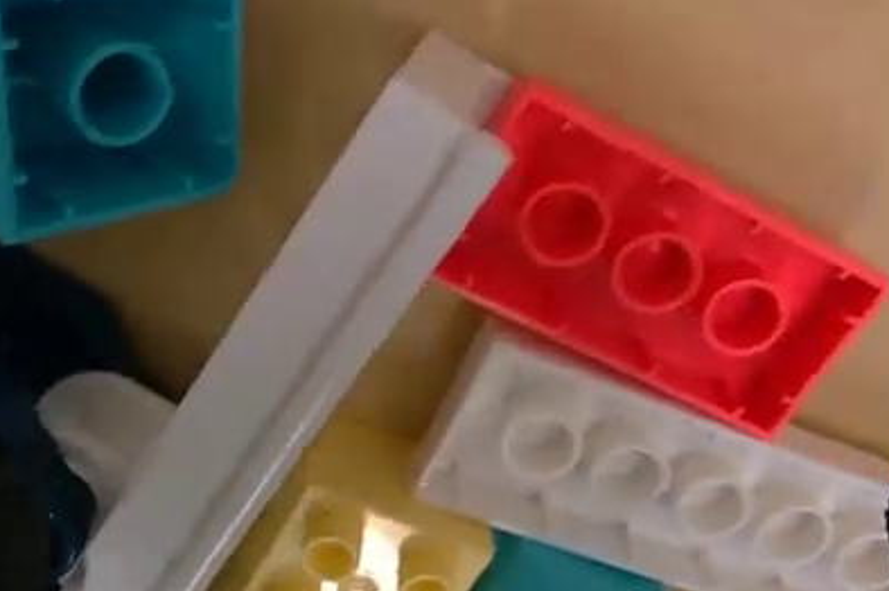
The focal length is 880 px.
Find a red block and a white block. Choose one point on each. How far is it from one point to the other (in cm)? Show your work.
Red block: at (662, 256), depth ≈ 13.1 cm
White block: at (662, 483), depth ≈ 14.0 cm
Gap in the image plane ≈ 3.7 cm
Depth gap = 14.0 - 13.1 = 0.9 cm
Total distance = √(gap in the image plane² + depth gap²) = √(3.7² + 0.9²) = 3.8 cm
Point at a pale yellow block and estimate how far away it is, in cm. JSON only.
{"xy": [350, 567], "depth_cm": 13.6}
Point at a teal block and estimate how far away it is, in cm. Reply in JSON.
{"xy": [89, 91], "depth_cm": 11.2}
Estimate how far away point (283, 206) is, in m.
0.136
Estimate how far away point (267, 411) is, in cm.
10.0
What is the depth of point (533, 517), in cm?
14.2
